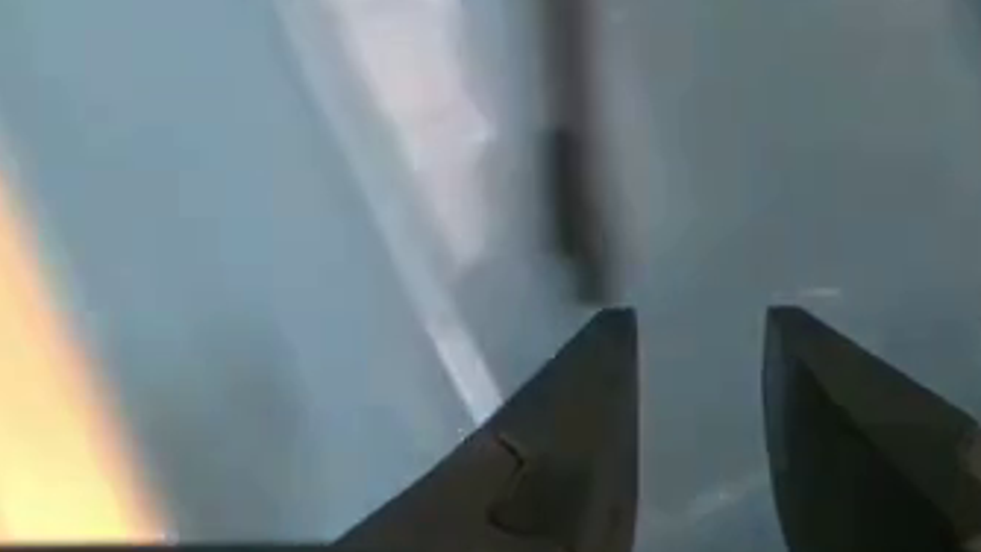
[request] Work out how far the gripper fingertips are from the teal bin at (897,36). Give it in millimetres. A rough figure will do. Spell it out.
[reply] one hundred fifty-eight millimetres
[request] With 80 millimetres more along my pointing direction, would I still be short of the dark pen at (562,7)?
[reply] yes
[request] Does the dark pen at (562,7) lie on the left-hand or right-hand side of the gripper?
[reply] left
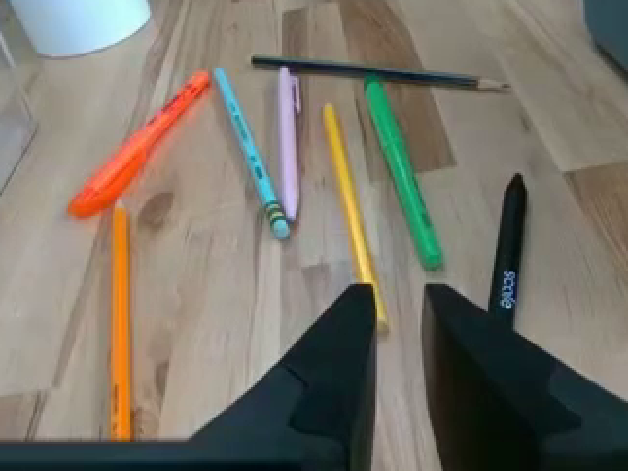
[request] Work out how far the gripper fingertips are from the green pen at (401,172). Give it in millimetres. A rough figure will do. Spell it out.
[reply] one hundred ninety-five millimetres
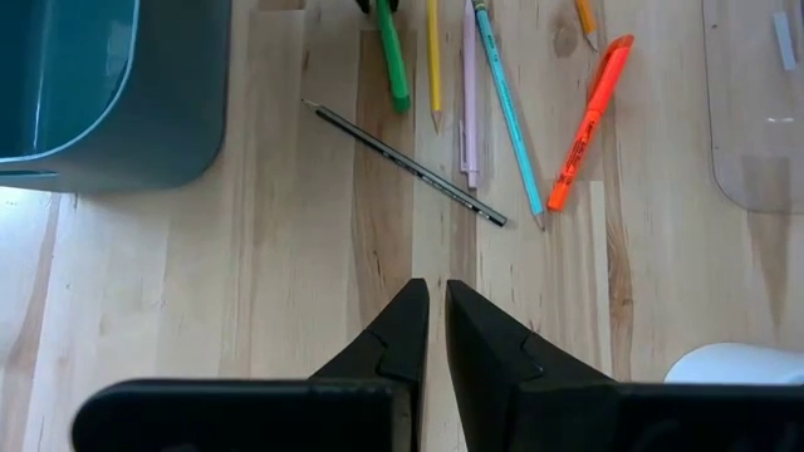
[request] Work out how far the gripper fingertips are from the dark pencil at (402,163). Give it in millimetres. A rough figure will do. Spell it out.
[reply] one hundred ninety-three millimetres
